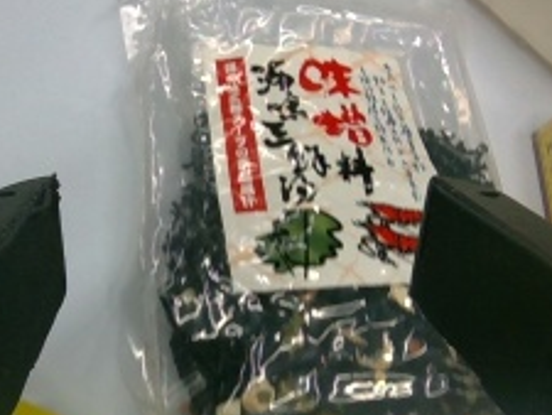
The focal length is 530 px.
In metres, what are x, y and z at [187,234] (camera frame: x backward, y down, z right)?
(-0.208, 0.011, -0.035)

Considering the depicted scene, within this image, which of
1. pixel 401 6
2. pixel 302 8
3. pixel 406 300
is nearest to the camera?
pixel 406 300

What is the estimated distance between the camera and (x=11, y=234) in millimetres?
80

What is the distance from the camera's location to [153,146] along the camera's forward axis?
0.238m

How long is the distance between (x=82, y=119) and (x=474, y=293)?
0.191 metres

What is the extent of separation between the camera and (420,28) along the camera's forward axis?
31.1 cm

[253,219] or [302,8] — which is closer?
[253,219]

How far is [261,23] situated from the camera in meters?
0.278

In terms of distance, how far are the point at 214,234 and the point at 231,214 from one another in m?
0.011

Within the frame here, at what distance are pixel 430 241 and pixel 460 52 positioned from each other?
0.236m

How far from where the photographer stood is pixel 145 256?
0.217 metres

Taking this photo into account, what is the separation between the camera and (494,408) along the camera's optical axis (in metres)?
0.215

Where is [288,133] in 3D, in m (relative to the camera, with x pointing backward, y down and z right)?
(-0.238, -0.032, 0.005)

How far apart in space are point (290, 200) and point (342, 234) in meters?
0.025

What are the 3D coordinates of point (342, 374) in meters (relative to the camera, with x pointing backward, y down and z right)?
(-0.196, 0.061, 0.024)

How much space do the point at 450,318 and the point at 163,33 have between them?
0.697 ft

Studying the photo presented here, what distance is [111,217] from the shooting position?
0.219m

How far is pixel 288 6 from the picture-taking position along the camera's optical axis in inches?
11.29

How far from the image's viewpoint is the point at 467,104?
0.299m

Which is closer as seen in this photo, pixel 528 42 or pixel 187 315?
pixel 187 315

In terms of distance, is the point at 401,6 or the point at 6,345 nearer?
the point at 6,345

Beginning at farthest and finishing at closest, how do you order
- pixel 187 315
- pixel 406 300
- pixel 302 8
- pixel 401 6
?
pixel 401 6 > pixel 302 8 > pixel 406 300 > pixel 187 315

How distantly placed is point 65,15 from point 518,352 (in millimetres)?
247
